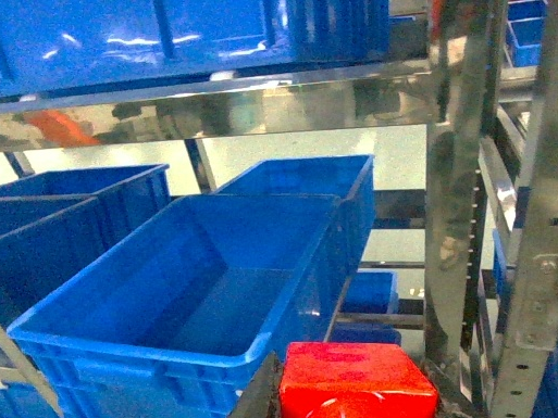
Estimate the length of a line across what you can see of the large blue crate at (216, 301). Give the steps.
True size ~ 49.3 cm
Opposite edges: (64, 415), (338, 212)
Size in the image = sqrt((338 - 64)**2 + (415 - 212)**2) = 341 px
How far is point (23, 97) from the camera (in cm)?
48.2
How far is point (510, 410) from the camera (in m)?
0.564
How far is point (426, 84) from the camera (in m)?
0.322
